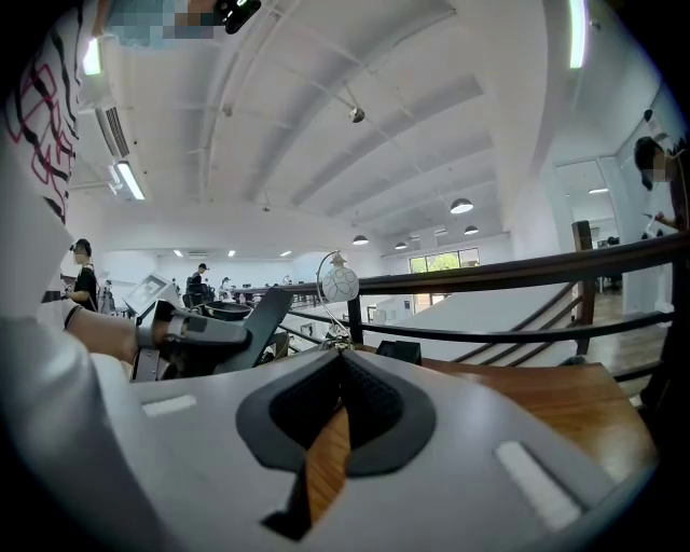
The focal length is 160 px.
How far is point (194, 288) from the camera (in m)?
2.366
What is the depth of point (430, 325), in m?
1.870
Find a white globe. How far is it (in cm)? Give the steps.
Location: (341, 283)
Edge pixels: (322, 284), (358, 284)
Apparent span = 358 - 322 = 36 px
True span ≈ 13.3 cm
Distance from the camera = focal length * true span / apparent span = 160 * 13.3 / 36 = 59.1 cm
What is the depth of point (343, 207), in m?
5.874
